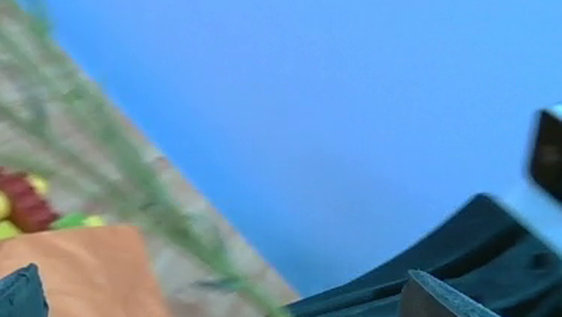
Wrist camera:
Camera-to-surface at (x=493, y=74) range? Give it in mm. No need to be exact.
685mm
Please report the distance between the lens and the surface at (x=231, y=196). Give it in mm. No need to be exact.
829mm
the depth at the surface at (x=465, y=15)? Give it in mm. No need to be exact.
677mm
